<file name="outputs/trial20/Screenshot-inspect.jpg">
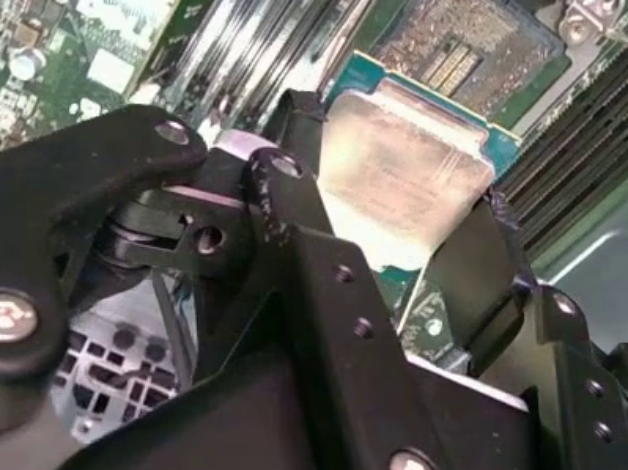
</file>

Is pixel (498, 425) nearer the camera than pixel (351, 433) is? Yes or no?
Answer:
No
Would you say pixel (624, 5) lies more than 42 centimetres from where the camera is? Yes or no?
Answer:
No
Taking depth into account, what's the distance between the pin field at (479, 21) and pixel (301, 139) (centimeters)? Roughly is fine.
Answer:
10 centimetres
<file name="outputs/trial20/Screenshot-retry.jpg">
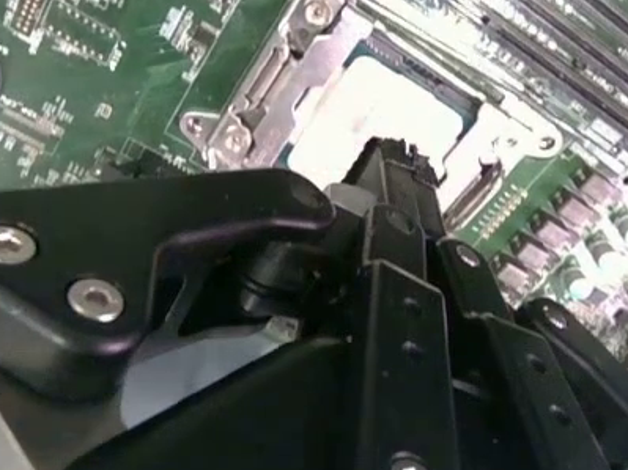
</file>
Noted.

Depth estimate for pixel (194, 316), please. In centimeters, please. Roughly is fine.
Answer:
10 centimetres
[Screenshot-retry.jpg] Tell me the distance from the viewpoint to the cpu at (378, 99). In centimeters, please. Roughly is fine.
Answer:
18 centimetres
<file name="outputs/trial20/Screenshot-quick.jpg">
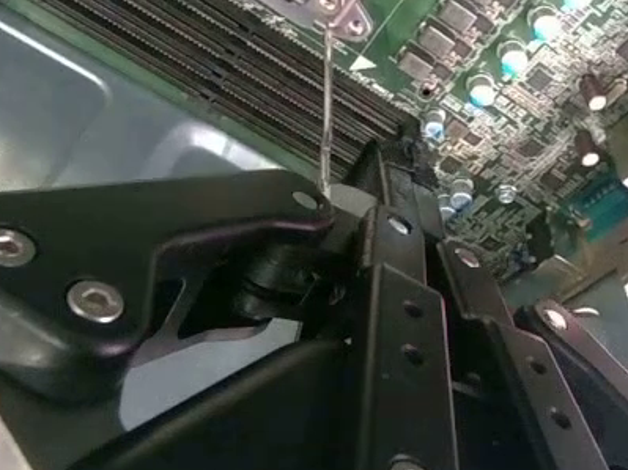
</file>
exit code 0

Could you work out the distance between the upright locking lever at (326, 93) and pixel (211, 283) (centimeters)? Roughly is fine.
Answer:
11 centimetres
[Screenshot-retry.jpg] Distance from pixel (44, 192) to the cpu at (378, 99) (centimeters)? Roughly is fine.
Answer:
12 centimetres
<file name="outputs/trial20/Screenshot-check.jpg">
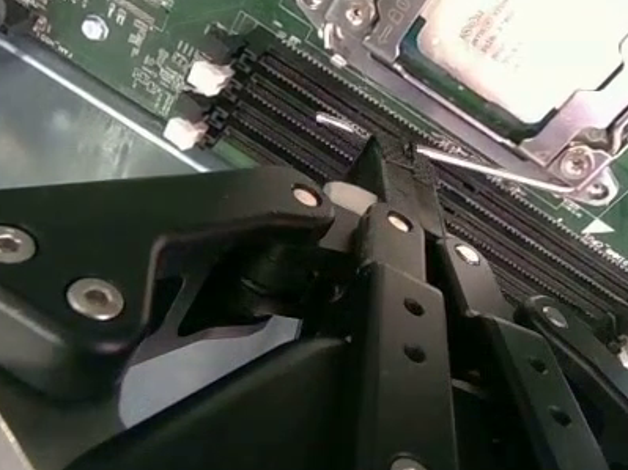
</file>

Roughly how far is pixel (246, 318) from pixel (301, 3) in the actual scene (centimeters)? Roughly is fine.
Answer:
9 centimetres
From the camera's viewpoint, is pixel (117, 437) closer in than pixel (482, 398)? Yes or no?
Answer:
Yes
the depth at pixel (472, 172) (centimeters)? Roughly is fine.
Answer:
18 centimetres
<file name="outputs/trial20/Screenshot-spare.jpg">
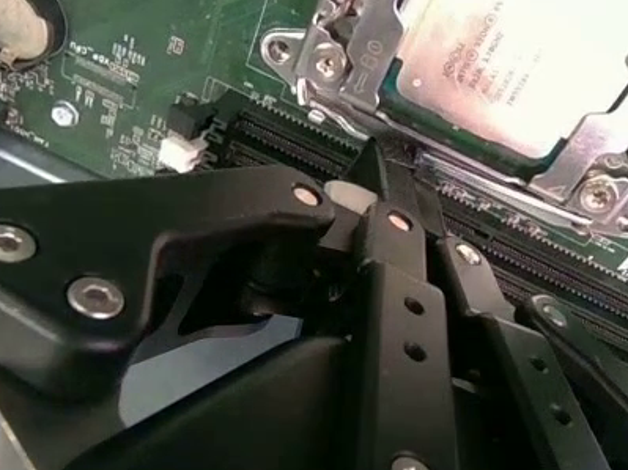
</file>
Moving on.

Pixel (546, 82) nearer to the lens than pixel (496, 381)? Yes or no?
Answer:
No
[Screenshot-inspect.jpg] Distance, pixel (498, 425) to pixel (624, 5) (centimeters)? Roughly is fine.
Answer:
16 centimetres
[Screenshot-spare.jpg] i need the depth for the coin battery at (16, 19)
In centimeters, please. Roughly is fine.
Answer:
16 centimetres
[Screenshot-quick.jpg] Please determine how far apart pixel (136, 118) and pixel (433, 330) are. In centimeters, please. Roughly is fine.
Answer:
16 centimetres
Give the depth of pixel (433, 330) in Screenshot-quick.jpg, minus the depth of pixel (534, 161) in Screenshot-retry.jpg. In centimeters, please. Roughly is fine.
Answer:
-11 centimetres
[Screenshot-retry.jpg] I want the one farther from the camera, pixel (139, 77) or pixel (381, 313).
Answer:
Pixel (139, 77)
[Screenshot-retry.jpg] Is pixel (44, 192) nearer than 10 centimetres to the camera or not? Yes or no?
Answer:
Yes
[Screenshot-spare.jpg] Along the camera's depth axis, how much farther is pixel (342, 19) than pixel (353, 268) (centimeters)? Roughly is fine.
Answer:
3 centimetres
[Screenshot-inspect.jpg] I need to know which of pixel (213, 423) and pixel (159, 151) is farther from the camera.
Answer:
Pixel (159, 151)
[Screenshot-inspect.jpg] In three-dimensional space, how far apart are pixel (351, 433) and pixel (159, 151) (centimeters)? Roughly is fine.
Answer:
6 centimetres
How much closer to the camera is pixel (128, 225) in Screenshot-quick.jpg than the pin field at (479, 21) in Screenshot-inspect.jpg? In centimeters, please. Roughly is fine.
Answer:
11 centimetres
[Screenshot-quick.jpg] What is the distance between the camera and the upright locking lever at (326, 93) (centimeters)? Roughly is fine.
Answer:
21 centimetres
